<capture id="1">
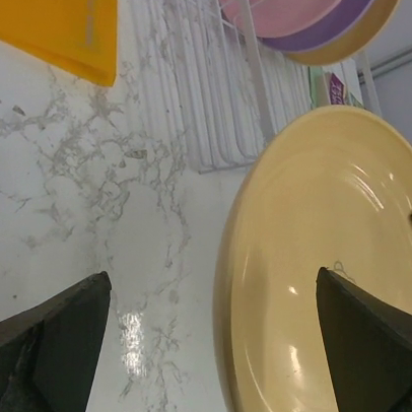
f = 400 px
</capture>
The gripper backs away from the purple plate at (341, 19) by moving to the left.
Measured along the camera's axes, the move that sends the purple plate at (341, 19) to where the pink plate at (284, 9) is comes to 6.9 centimetres to the left, 0.9 centimetres up and 0.6 centimetres back.
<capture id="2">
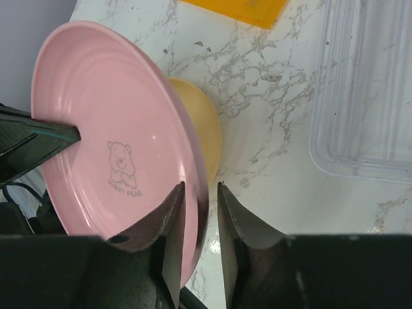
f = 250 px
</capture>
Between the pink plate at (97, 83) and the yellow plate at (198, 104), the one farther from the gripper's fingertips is the yellow plate.
